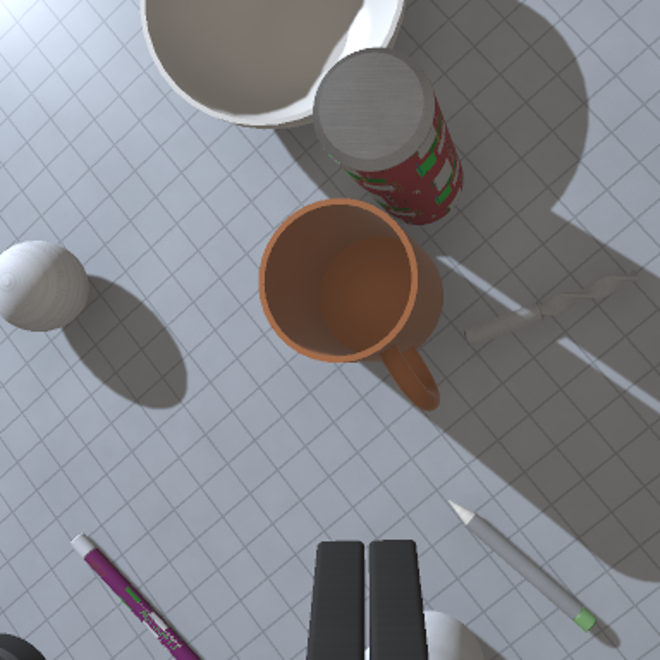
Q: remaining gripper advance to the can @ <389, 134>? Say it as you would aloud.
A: Eight inches.
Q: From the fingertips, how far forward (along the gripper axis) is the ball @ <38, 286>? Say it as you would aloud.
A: Twelve inches.
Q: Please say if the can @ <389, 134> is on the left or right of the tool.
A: Right.
